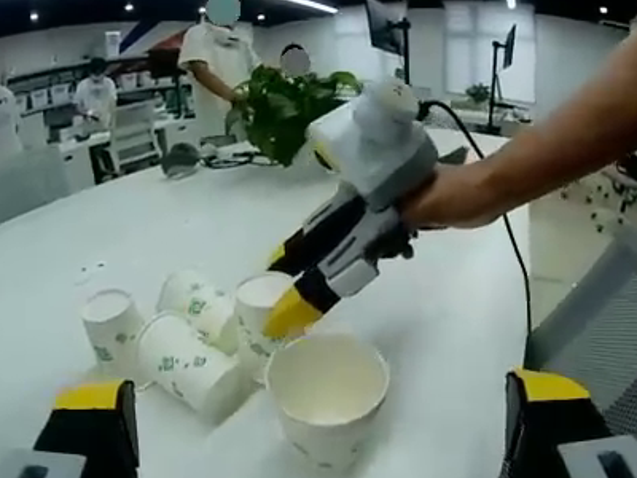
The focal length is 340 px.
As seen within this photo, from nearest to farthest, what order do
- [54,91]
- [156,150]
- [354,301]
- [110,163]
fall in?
[354,301], [110,163], [156,150], [54,91]

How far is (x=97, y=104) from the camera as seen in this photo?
3.00 meters

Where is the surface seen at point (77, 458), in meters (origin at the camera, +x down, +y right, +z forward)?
(0.054, -0.058, 0.053)

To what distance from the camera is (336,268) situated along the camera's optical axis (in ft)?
0.76

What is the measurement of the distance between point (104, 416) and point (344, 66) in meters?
6.09

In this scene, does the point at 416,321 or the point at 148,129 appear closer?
the point at 416,321

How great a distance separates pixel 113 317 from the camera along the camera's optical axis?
24.8 centimetres

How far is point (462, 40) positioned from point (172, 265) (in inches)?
228.00

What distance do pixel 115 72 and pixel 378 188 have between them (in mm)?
5531

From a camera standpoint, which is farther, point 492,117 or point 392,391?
point 492,117

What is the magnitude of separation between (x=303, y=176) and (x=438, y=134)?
3.288 ft

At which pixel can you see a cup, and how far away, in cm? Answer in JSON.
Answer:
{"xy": [260, 305], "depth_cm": 25.6}

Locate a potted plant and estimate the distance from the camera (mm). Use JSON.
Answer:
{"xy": [287, 105], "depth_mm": 731}

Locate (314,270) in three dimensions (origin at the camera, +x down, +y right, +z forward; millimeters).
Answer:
(22, -3, 242)

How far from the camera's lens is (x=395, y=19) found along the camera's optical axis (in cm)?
200.5

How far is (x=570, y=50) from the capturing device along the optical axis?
3536 mm

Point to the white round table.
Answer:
(8, 305)

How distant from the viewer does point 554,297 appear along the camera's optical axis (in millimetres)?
1609

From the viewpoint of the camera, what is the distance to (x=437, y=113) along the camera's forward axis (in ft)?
11.56

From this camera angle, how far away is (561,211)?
2.72m
